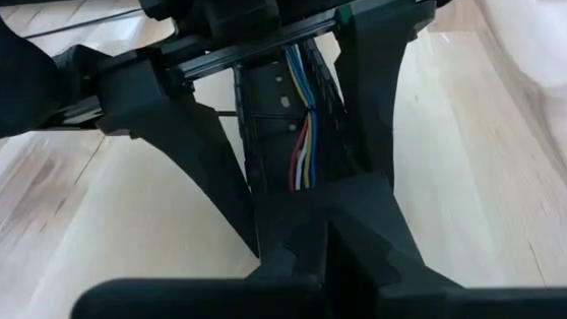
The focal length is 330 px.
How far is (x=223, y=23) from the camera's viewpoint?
108 millimetres

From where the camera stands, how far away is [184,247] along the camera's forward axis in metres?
0.190

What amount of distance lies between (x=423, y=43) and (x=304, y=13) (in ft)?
0.611

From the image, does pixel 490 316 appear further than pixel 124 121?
No

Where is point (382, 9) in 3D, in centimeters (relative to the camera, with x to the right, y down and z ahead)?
(3.6, -5.4, 11.7)

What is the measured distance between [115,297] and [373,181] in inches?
4.25

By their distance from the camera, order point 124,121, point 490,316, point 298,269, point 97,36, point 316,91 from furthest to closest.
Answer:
point 97,36
point 316,91
point 124,121
point 298,269
point 490,316

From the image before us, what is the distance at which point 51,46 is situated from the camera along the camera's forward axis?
0.343 m

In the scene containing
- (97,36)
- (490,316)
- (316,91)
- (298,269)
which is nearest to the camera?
(490,316)

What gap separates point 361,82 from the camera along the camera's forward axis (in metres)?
0.127

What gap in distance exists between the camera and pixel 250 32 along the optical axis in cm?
11.5

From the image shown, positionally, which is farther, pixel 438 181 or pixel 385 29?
pixel 438 181

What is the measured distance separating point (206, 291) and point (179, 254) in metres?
0.167

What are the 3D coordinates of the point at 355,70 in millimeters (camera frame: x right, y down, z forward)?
(28, -35, 128)

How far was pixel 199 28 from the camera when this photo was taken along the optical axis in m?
0.116

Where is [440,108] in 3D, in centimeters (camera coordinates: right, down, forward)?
(10.7, -3.5, 22.1)

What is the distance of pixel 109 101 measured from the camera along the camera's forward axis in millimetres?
115

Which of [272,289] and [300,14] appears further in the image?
[300,14]

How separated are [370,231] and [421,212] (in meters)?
0.110

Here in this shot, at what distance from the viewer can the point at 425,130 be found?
0.695 feet

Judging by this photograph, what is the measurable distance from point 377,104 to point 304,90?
1.38 inches

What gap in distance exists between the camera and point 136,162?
24.0cm

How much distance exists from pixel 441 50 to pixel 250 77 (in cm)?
18.1
